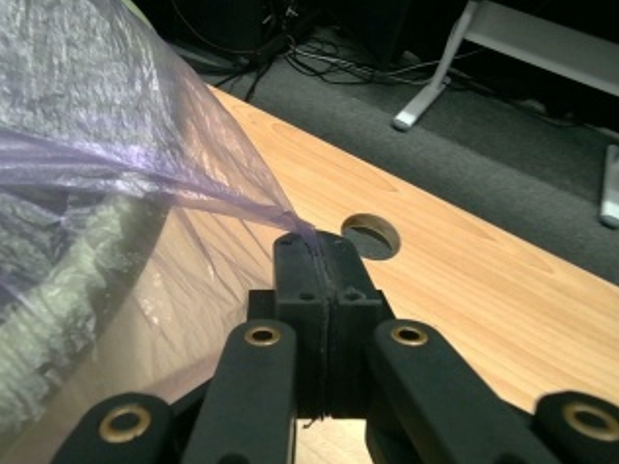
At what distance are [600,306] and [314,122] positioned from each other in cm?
132.0

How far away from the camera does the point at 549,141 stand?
69.57 inches

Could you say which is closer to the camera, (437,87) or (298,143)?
(298,143)

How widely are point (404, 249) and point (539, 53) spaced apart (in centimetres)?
162.1

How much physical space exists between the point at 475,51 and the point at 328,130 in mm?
806

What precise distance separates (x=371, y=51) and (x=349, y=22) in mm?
182

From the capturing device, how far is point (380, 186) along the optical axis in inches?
15.58

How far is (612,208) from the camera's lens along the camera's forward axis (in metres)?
1.50

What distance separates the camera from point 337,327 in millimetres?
79

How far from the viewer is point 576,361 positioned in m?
0.31

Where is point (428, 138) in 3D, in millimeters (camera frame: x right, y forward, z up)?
(440, 1638, 352)

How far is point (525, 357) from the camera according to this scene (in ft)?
1.01

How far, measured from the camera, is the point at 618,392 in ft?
1.00

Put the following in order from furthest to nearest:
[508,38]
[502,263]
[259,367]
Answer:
[508,38] → [502,263] → [259,367]

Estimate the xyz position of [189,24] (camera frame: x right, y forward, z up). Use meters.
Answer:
(-0.441, 1.520, 0.759)

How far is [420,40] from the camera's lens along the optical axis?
1.82 metres

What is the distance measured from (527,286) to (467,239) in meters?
0.06

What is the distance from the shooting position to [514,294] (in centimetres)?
34.2

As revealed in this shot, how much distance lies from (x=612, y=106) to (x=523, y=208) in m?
0.71

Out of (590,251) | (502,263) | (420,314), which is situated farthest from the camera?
(590,251)

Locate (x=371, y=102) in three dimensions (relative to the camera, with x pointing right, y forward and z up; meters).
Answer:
(0.241, 1.722, 0.514)
